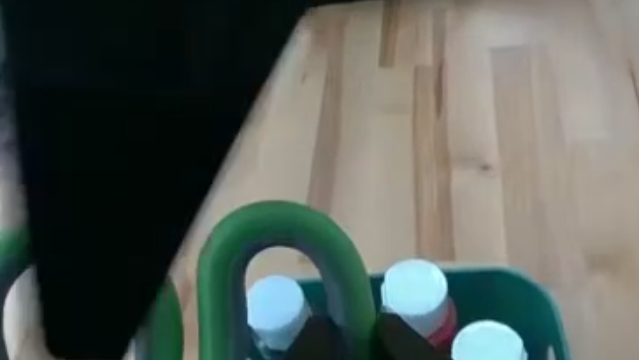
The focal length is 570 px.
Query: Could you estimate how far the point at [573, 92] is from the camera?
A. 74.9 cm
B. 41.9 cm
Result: B
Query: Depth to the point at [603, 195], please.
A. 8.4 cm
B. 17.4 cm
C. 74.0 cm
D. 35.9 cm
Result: D
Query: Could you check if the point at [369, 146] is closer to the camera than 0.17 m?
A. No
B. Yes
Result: A
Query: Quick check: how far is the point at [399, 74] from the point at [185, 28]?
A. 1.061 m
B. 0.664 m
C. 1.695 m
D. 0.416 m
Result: D
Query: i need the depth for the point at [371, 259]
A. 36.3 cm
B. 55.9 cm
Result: A
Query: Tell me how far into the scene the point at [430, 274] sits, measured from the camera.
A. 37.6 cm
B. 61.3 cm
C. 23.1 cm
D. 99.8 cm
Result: C
